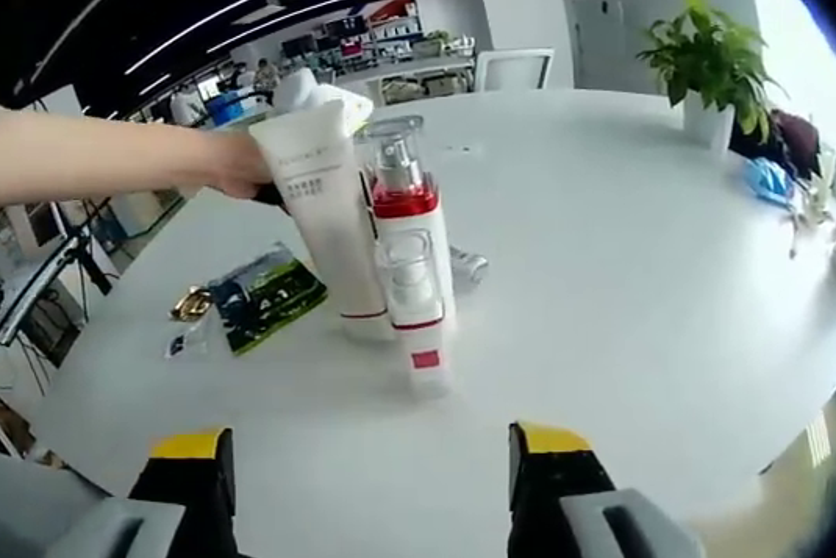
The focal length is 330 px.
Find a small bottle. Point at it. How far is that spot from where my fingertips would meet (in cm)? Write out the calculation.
Where the fingertips would meet: pixel (397, 418), depth ≈ 12.8 cm
Small bottle: pixel (407, 260), depth ≈ 15.1 cm
Forward = object depth - fingertip depth = 15.1 - 12.8 = 2.3 cm
Right of the fingertips ≈ 0.6 cm
Down from the fingertips ≈ -6.6 cm
Straight-line distance = sqrt(forward^2 + right^2 + down^2) = sqrt(2.3^2 + 0.6^2 + (-6.6)^2) = 7.0 cm
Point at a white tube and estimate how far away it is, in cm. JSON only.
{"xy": [305, 144], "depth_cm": 17.4}
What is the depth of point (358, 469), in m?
0.191
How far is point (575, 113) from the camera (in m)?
0.621
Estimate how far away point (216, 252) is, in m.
0.483
